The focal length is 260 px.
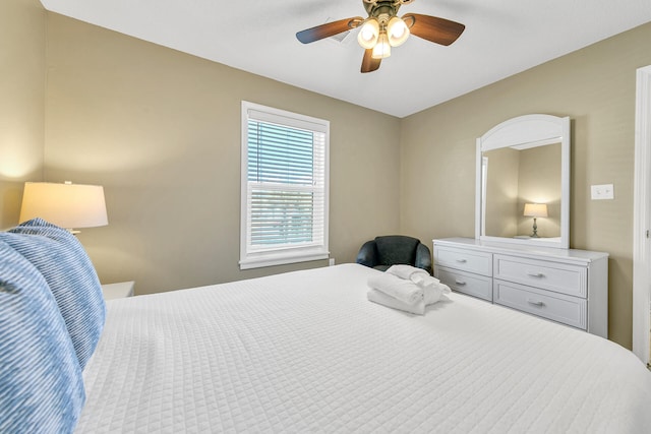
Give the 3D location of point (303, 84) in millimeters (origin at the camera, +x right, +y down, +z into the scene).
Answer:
(-232, -1402, 2744)

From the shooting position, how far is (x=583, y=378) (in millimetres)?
748

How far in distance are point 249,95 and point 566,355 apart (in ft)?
9.19

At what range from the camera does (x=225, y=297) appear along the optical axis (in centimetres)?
142

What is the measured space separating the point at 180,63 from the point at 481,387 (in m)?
2.86

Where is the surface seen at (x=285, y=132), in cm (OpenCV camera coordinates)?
(-43, -90, 276)

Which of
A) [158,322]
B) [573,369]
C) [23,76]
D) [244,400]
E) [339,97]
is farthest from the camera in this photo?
[339,97]

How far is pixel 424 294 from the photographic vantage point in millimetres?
1285

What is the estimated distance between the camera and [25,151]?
61.6 inches

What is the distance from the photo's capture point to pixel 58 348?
1.69 ft

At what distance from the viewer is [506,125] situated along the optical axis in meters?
2.58

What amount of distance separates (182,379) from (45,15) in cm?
258

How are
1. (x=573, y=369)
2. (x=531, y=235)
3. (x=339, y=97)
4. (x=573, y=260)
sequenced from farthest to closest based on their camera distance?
(x=339, y=97) > (x=531, y=235) > (x=573, y=260) > (x=573, y=369)

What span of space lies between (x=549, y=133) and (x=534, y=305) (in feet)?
4.89

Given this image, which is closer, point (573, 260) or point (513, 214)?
point (573, 260)

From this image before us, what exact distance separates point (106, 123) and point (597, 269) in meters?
3.74

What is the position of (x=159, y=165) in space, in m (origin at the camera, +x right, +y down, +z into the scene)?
(-1.36, -0.43, 2.12)

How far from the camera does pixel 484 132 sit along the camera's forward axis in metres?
2.80

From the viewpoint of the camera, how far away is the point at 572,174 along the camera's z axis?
2.19 metres

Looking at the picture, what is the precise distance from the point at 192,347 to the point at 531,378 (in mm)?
1084

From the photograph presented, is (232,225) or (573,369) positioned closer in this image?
(573,369)

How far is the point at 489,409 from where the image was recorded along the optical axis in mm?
645

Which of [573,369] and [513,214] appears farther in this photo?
[513,214]
